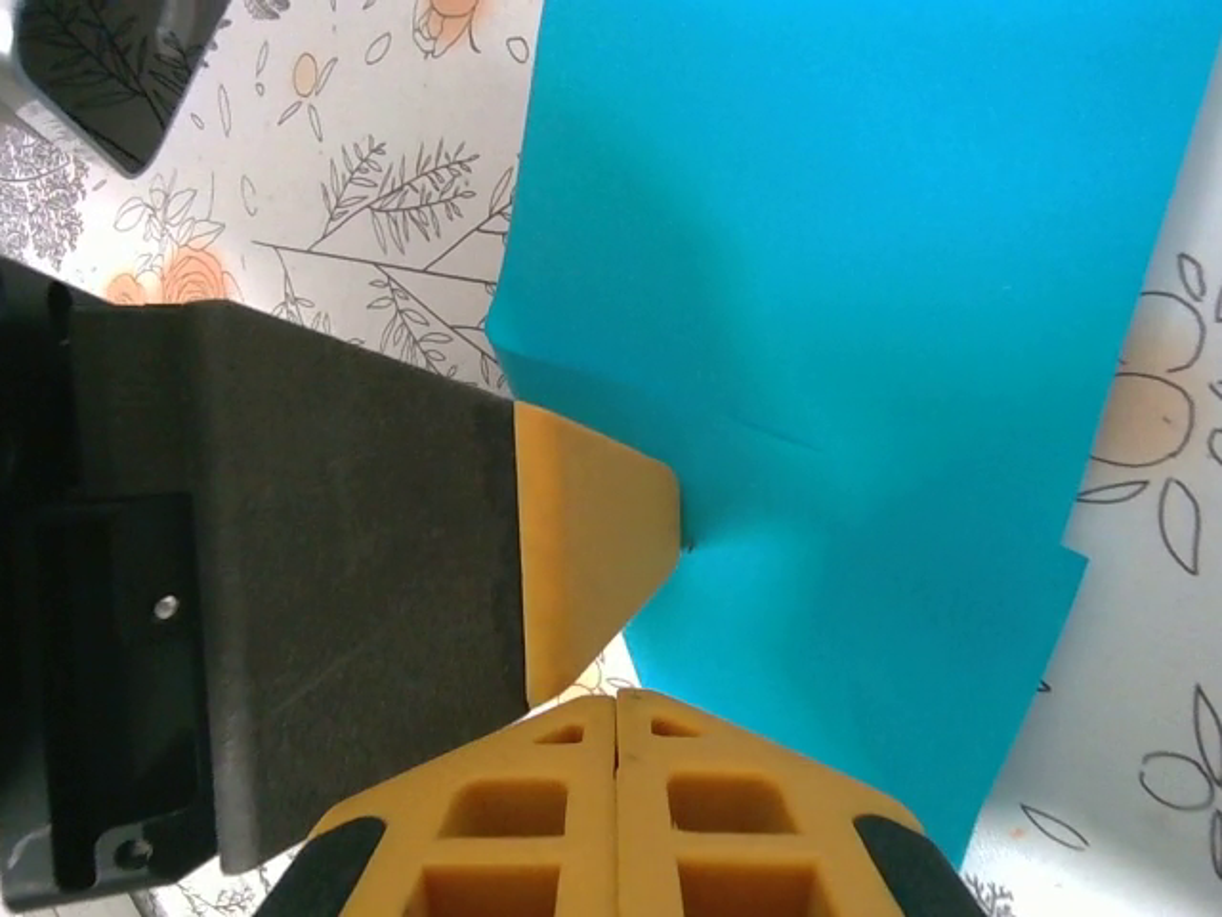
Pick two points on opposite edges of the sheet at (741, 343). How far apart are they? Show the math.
True size ≈ 9.7 cm
Endpoints: (500, 281), (1095, 435)
Apparent size = √((1095 − 500)² + (435 − 281)²) = 615 px
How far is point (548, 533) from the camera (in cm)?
8.6
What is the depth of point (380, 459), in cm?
7.9
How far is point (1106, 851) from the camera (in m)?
0.090
